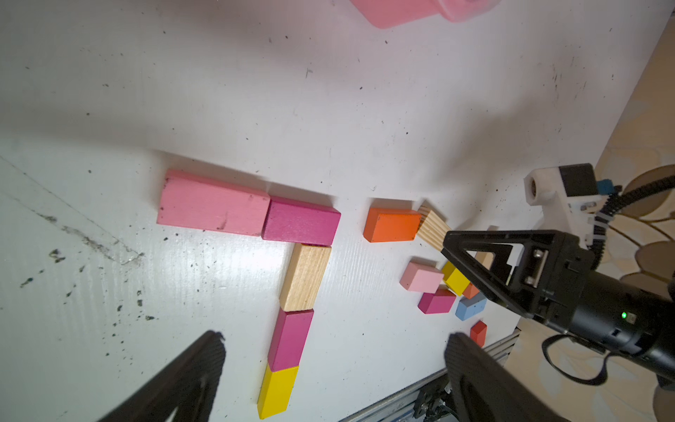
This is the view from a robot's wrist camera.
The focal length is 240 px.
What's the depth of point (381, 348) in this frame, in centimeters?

About 32.5 cm.

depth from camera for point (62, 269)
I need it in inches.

5.2 in from the camera.

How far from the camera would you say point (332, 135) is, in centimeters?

The depth is 18.4 cm.

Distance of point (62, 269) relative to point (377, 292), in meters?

Roughly 0.257 m.

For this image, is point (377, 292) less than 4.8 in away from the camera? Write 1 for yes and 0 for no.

0

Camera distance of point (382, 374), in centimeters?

About 35.2 cm from the camera.

